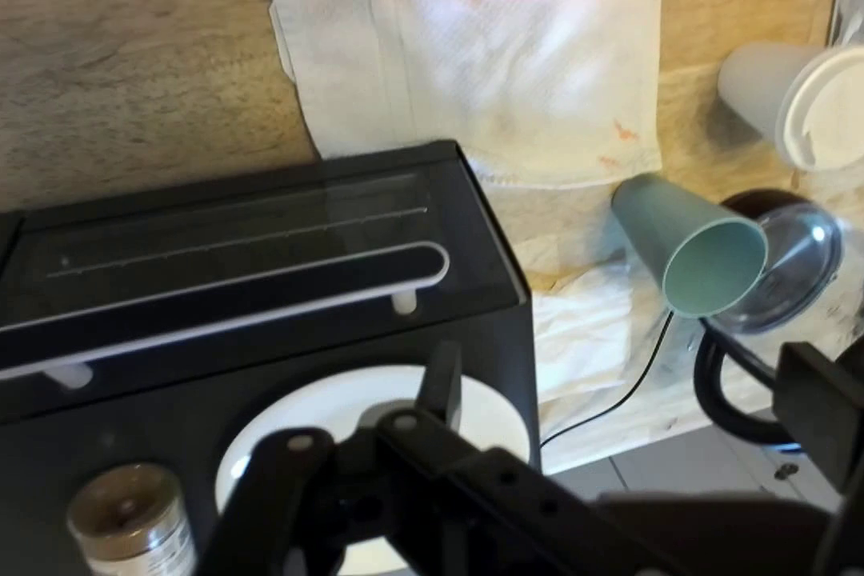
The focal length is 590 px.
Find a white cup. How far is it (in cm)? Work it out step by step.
Pixel: (814, 94)
Opposite edges: (807, 169), (810, 46)
Size in the image = √((810 − 807)² + (169 − 46)²) = 123 px
Actual size ≈ 8.5 cm
Distance from the camera = focal length × actual size ÷ size in the image = 590 × 8.5 ÷ 123 = 40.8 cm
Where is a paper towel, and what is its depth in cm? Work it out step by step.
Pixel: (522, 78)
Opposite edges: (298, 93), (656, 93)
Size in the image = 656 − 298 = 358 px
Actual size ≈ 27.5 cm
Distance from the camera = focal length × actual size ÷ size in the image = 590 × 27.5 ÷ 358 = 45.3 cm
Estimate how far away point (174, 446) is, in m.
0.294
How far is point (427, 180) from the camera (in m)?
0.396
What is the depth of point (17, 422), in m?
0.263
